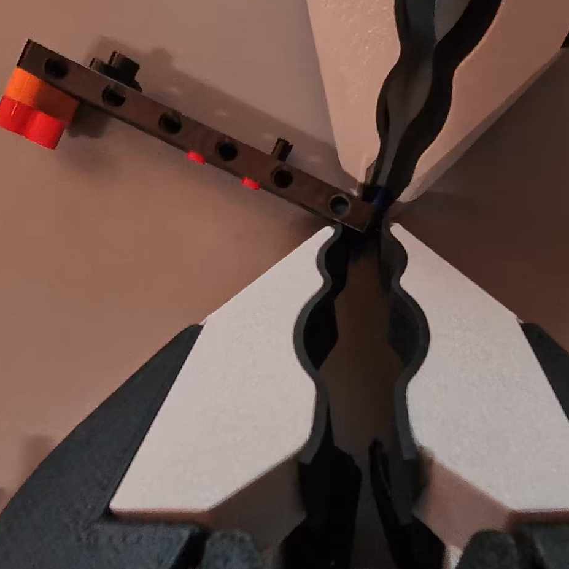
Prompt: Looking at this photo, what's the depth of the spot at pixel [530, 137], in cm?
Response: 14.8 cm

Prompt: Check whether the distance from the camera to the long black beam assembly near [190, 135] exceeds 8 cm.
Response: yep

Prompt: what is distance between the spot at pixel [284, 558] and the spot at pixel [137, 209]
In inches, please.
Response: 4.4 in

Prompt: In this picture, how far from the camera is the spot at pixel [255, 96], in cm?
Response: 15.8 cm

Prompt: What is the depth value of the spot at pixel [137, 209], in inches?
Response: 6.3 in

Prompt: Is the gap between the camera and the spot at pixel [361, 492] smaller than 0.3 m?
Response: yep

